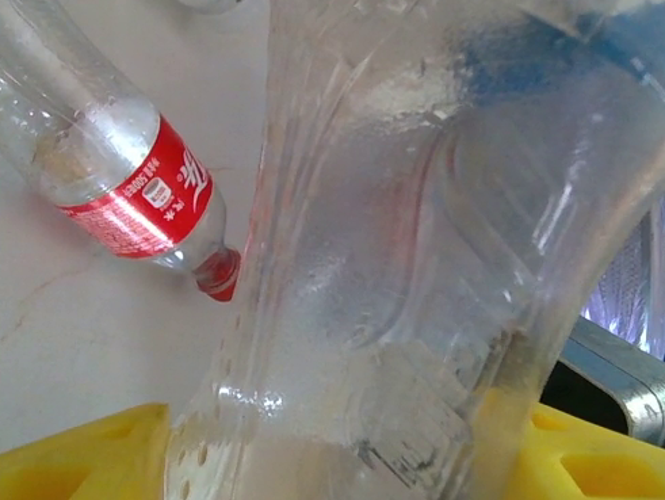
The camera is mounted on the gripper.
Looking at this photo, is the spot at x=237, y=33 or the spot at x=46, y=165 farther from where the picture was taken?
The spot at x=237, y=33
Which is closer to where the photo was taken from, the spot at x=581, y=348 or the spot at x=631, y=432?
The spot at x=631, y=432
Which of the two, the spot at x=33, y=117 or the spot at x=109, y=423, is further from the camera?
The spot at x=33, y=117
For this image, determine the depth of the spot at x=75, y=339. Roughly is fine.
10 inches
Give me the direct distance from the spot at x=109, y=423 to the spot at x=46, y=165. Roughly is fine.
6 inches
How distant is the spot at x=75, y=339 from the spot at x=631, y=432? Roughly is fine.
9 inches
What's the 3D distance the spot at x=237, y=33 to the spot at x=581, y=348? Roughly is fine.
14 inches
